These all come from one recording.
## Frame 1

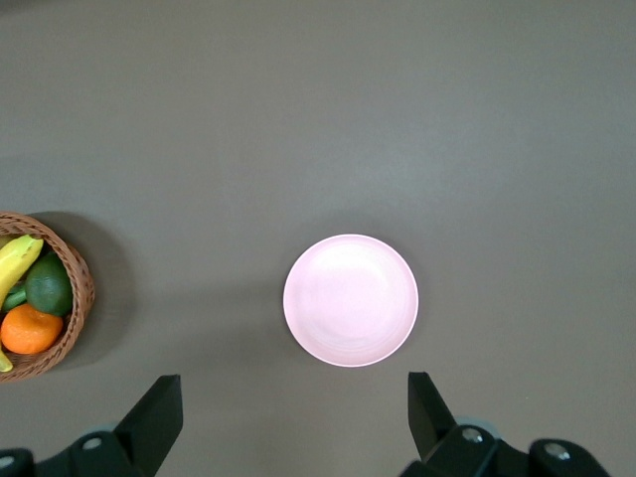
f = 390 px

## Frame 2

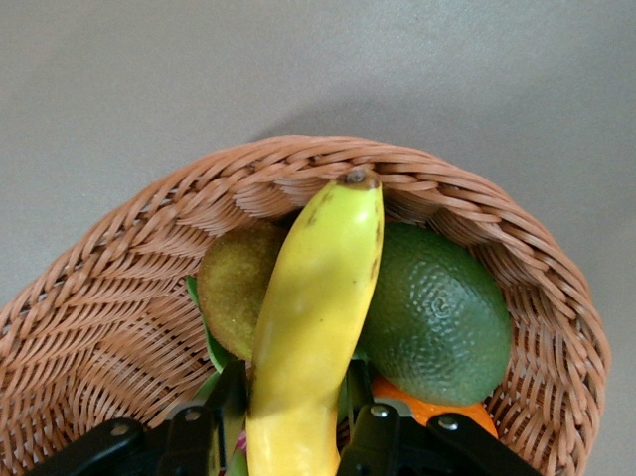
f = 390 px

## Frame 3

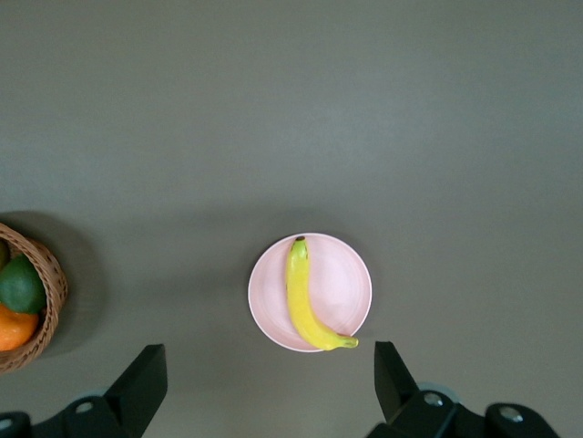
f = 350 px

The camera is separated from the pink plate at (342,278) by 572 mm.
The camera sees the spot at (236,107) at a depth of 541 mm.
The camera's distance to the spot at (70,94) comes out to 537 mm.
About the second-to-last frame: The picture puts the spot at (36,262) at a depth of 227 mm.
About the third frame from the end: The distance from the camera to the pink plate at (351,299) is 576 mm.
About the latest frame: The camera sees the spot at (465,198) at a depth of 561 mm.
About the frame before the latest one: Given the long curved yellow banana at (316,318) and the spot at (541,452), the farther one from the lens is the spot at (541,452).
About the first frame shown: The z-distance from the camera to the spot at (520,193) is 565 mm.
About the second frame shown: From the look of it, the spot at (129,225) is 151 mm from the camera.
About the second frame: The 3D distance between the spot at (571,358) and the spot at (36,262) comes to 283 mm.
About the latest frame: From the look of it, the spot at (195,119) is 543 mm from the camera.
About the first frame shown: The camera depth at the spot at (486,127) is 562 mm.
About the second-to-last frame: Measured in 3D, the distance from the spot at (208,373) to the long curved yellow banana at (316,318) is 140 mm.
